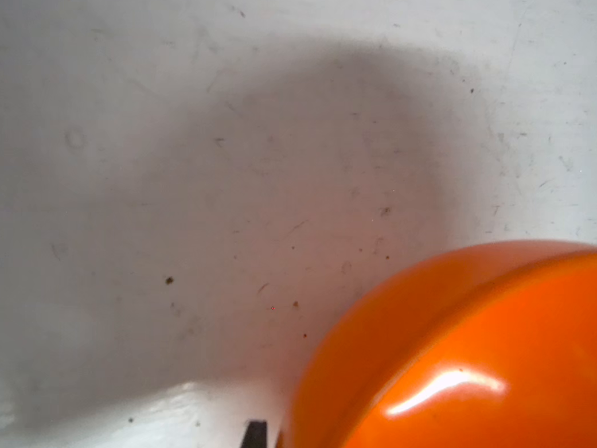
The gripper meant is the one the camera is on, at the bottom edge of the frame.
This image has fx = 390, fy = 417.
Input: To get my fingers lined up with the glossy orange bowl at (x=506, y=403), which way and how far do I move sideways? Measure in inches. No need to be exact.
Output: Right 3 in.
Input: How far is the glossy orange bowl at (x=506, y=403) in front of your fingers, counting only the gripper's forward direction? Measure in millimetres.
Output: 19 mm.
